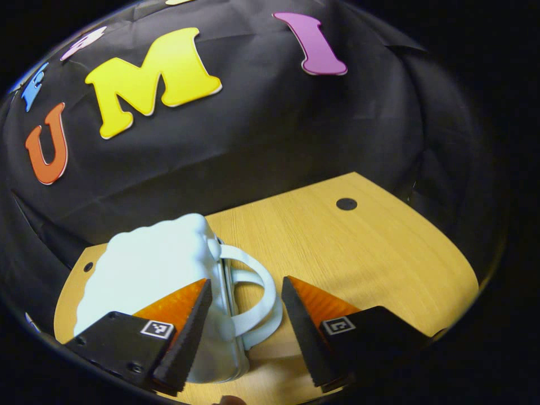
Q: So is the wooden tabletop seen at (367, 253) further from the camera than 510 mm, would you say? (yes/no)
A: no
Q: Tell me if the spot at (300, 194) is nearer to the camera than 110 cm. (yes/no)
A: yes
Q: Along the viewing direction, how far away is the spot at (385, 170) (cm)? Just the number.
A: 50.0
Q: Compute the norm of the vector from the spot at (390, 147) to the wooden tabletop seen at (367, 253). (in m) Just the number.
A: 0.396
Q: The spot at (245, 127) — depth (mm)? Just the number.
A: 370
